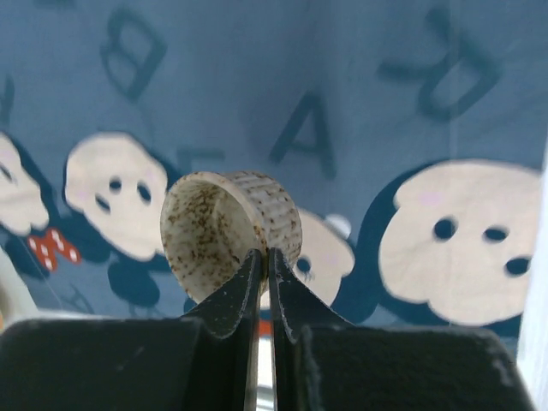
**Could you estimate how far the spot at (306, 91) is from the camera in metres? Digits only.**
0.22

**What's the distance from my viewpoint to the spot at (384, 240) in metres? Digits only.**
0.26

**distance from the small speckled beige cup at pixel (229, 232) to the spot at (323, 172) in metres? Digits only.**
0.09

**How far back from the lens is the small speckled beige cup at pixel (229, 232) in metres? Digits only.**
0.20

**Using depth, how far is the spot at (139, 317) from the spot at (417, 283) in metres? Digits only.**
0.33

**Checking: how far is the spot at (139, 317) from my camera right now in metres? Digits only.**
0.41

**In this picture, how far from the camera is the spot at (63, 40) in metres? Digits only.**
0.26

